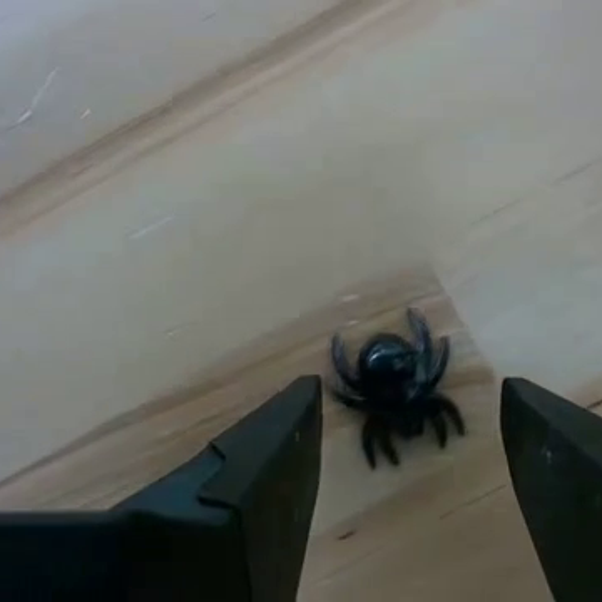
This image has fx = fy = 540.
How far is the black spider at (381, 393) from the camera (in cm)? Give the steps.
Actual span ≈ 2.3 cm
Edges: (345, 406), (445, 372)
Apparent span = √((445 − 345)² + (406 − 372)²) = 106 px
Distance = focal length × actual span ÷ apparent span = 540 × 2.3 ÷ 106 = 11.7 cm
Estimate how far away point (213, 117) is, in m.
0.120
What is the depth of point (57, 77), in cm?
12.1
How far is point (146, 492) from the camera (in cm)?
6.2
